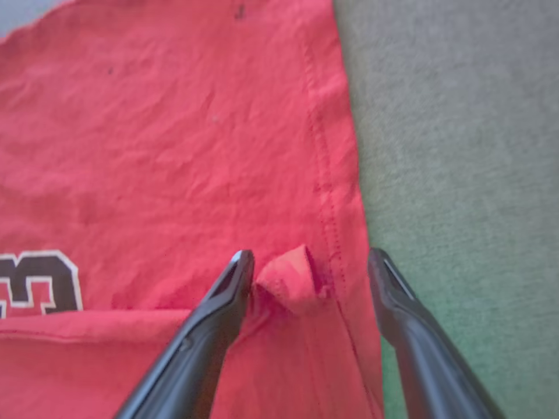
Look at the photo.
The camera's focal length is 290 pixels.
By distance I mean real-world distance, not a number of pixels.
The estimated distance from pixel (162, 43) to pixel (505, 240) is 204mm.
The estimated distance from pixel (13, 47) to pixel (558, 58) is 328mm.
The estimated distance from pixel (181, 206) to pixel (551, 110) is 172mm.
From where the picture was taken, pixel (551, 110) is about 107mm away.
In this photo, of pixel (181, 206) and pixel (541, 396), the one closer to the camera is pixel (541, 396).
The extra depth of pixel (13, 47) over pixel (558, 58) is 111mm.
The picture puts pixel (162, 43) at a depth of 178mm.
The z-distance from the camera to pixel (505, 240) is 105mm.
